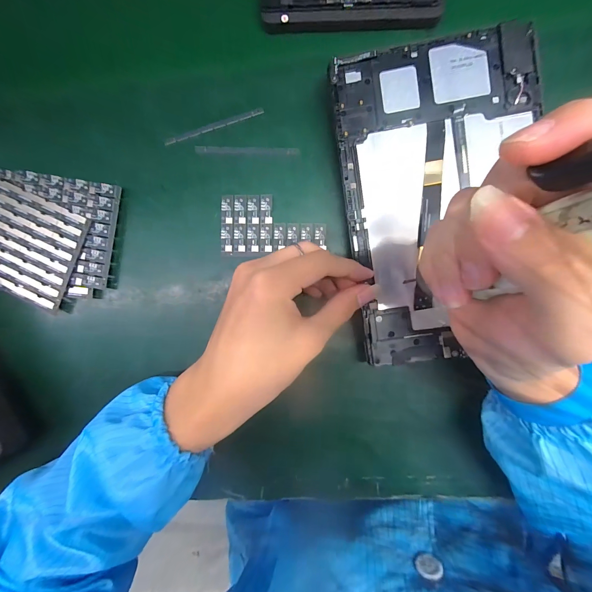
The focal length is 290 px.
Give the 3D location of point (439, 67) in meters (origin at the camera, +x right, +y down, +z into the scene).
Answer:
(0.110, -0.176, 0.223)

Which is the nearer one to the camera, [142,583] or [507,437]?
[507,437]

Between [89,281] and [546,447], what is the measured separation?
1.209 feet

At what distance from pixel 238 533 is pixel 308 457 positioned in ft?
0.74

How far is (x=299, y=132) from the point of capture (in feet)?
0.84

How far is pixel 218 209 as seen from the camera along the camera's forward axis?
264 millimetres

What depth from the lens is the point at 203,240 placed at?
26.6 cm

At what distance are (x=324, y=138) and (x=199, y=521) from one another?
1265 millimetres

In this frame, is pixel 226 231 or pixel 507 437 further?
pixel 226 231

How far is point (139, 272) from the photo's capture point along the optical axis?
275 millimetres

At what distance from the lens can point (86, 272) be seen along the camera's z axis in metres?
0.27

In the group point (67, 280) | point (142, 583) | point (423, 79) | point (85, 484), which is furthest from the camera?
point (142, 583)

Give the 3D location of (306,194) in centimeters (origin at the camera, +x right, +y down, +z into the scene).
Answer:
(0.9, -9.1, 25.8)

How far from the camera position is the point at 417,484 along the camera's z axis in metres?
0.26

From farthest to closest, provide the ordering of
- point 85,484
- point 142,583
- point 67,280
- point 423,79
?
point 142,583
point 67,280
point 423,79
point 85,484

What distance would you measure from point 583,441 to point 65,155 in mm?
443

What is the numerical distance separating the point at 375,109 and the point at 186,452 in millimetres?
286

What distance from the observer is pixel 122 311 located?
276 mm

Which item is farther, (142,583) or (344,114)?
(142,583)

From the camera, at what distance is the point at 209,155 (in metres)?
0.27

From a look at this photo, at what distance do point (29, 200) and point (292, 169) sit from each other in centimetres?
24.4

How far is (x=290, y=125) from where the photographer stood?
256mm

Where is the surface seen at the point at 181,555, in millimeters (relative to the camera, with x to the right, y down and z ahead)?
(-384, 875, 978)
